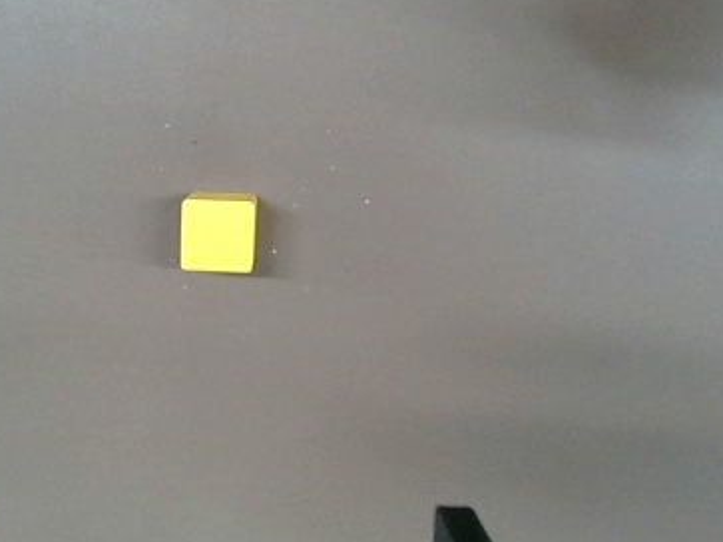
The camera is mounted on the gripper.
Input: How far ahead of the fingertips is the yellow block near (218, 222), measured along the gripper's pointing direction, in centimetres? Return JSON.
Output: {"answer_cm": 36.6}
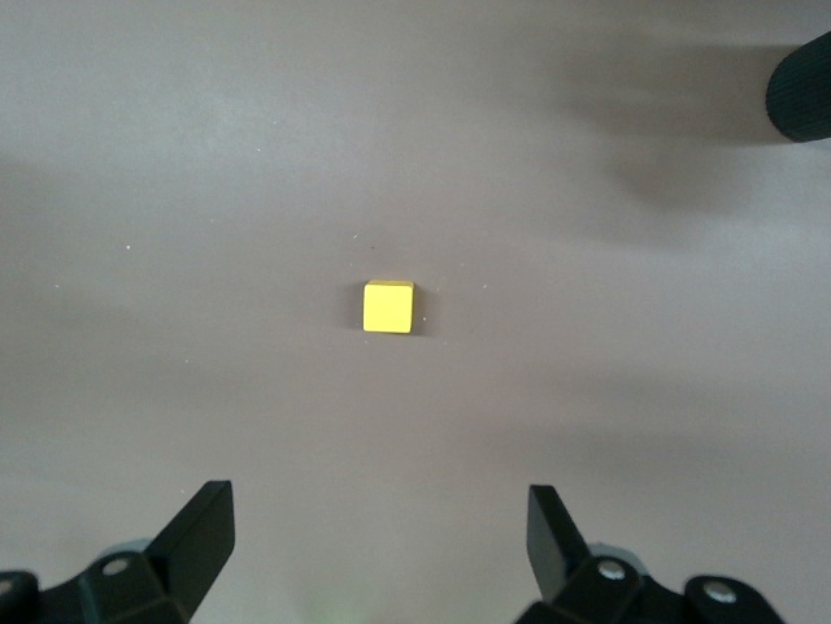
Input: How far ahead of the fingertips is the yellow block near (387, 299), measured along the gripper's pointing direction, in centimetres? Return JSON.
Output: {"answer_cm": 36.6}
